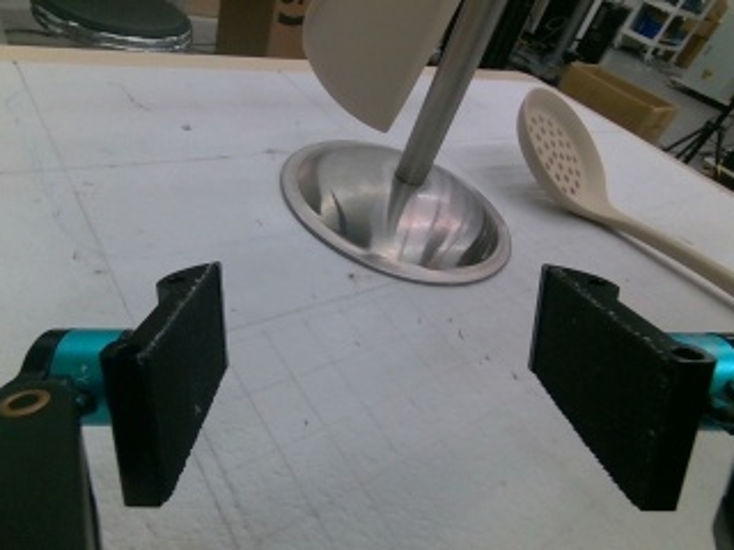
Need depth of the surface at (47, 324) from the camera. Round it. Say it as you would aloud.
seventeen centimetres

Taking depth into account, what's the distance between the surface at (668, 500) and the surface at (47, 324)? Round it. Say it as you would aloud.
nineteen centimetres

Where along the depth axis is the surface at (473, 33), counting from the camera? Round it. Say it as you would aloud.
twenty-five centimetres

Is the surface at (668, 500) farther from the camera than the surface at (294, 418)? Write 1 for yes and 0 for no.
0

